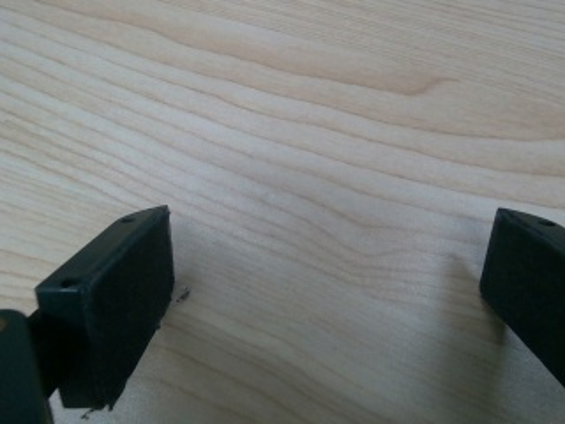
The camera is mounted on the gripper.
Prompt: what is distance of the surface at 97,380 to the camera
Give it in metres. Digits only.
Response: 0.064

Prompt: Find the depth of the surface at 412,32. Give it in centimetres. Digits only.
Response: 14.6

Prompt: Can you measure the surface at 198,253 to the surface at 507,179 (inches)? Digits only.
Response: 3.7

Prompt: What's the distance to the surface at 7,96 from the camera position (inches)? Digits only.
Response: 5.4

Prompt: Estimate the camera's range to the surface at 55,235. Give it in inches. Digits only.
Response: 4.4

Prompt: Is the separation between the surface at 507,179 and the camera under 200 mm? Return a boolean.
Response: True

